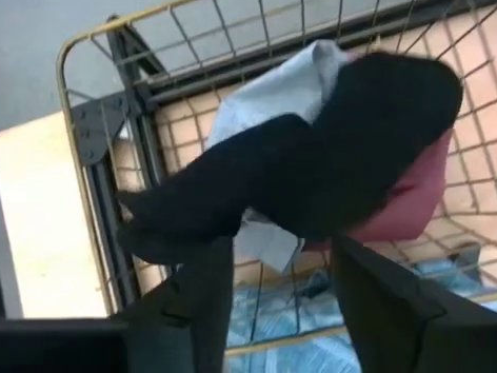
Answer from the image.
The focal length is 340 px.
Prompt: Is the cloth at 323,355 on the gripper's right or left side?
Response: right

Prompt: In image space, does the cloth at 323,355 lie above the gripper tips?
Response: no

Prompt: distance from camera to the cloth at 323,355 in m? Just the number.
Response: 0.231

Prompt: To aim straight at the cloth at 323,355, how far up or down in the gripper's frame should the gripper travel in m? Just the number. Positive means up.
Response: -0.131

